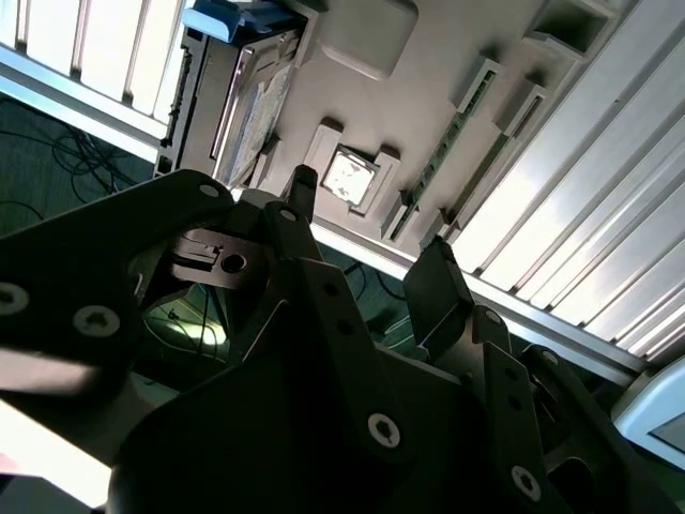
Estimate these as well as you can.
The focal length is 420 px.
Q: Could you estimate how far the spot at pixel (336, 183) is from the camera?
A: 12.9 inches.
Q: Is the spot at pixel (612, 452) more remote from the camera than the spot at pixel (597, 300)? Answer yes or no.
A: No.
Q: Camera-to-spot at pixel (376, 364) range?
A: 3.0 inches.
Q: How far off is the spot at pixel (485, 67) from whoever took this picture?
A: 10.4 inches.
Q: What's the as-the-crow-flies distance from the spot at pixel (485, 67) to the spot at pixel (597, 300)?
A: 9.6 inches.
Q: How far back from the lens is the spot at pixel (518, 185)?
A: 13.1 inches.
